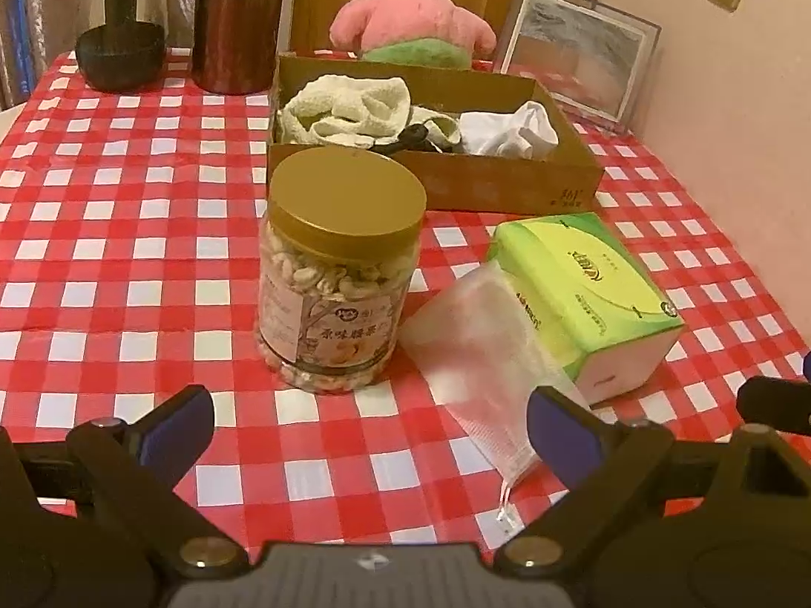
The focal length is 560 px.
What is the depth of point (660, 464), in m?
0.08
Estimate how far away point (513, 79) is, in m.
0.68
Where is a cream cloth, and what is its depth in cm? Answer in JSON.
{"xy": [345, 107], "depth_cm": 51.1}
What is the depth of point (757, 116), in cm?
53.3
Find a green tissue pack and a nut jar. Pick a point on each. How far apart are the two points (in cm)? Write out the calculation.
Green tissue pack: pixel (586, 286), depth ~ 35.6 cm
Nut jar: pixel (337, 272), depth ~ 30.8 cm
Offset in the image plane ~ 16.5 cm
Depth offset = 35.6 - 30.8 = 4.8 cm
Straight-line distance = sqrt(offset in the image plane**2 + depth offset**2) = sqrt(16.5**2 + 4.8**2) = 17.2 cm
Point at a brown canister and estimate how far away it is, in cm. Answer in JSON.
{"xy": [237, 10], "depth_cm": 60.9}
